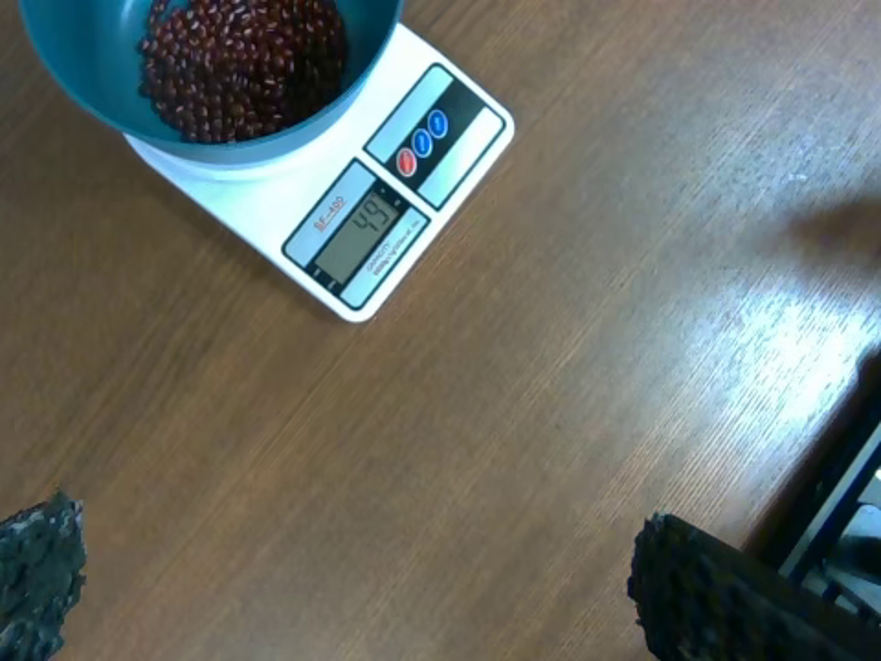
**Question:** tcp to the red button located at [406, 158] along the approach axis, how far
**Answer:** 27.3 cm.

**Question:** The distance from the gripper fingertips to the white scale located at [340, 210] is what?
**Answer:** 25.6 cm.

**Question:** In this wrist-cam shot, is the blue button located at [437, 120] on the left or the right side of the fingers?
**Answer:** Right.

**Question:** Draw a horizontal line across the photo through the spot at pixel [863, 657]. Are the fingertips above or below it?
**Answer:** Above.

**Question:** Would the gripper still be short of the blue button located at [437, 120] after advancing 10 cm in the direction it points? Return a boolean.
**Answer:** True

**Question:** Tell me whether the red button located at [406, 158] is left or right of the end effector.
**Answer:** Right.

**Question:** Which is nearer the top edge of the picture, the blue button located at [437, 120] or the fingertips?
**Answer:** The blue button located at [437, 120].

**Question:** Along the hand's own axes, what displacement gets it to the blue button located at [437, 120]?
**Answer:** 4.0 cm to the right, then 3.1 cm up, then 28.5 cm forward.

